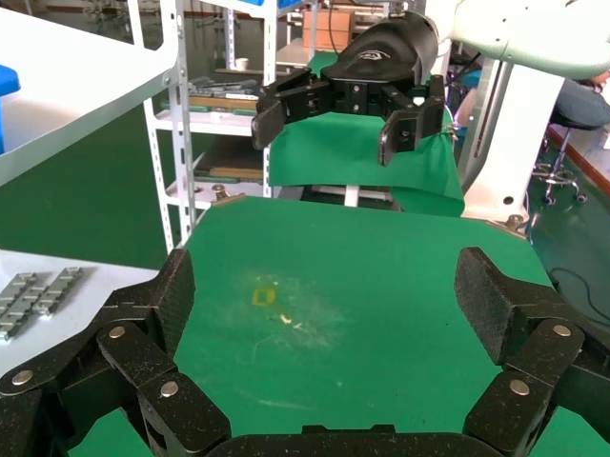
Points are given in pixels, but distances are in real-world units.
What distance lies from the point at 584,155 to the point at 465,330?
10.753 feet

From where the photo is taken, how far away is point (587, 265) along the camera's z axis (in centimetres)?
215.7

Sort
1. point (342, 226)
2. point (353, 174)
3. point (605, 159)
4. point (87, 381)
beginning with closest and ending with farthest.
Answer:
point (87, 381) < point (342, 226) < point (353, 174) < point (605, 159)

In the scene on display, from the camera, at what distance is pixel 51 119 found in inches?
15.38

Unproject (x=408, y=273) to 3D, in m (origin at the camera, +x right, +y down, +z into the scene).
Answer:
(0.161, 0.071, 0.653)

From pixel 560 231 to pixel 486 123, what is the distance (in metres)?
1.060

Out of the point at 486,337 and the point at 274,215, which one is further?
the point at 274,215

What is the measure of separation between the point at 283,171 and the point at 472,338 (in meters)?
0.948

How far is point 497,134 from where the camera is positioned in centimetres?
179.6

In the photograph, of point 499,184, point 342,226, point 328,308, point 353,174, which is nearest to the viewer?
point 328,308

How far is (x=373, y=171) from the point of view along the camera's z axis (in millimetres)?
1375

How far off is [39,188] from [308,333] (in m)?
2.400

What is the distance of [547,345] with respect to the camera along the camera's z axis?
10.0 cm

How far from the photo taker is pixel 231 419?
16.76 inches

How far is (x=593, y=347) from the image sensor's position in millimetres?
105

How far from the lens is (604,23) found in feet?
1.542

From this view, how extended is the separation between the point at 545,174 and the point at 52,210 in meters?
3.011

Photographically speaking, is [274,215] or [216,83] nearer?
[274,215]

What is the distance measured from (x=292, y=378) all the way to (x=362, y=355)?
94 millimetres

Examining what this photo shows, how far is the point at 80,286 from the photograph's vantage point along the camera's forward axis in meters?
0.736

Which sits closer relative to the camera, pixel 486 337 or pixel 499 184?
pixel 486 337

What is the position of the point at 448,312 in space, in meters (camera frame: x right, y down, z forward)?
(0.202, 0.119, 0.587)

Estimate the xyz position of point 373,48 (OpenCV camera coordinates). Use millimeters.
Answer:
(59, -157, 363)
